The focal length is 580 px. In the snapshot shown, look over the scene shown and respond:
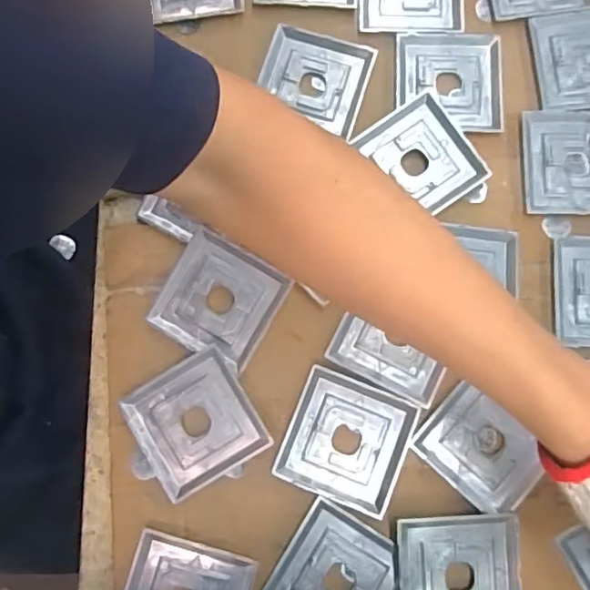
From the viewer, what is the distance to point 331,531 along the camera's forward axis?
0.434 m

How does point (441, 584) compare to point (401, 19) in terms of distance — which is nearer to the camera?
point (441, 584)

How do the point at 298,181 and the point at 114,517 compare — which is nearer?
the point at 298,181

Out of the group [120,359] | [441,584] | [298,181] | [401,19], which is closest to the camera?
[298,181]

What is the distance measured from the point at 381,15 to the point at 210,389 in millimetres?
360

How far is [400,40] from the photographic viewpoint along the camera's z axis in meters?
0.508

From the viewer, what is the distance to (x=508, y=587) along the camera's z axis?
42.7cm

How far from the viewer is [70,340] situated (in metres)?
0.510

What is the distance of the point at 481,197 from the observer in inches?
19.09

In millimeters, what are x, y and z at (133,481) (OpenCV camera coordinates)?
(-125, 143, 444)

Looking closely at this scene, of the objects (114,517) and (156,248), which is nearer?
(114,517)

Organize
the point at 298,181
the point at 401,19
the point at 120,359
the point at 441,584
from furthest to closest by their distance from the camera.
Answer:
the point at 401,19 > the point at 120,359 > the point at 441,584 > the point at 298,181

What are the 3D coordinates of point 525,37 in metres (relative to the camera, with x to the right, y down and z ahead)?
(0.203, -0.226, 0.507)

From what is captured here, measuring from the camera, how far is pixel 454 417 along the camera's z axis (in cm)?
45.1

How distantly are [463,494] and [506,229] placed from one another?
8.45 inches

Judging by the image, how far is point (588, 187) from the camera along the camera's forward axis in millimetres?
483

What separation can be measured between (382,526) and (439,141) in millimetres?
311

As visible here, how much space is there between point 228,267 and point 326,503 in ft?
0.652

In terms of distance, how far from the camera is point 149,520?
438 mm

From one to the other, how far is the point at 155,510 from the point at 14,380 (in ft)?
0.537

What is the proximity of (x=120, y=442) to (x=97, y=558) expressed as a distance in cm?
8.6

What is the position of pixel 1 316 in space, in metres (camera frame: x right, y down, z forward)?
(-0.246, 0.018, 0.482)

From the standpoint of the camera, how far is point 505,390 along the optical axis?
28.8 cm
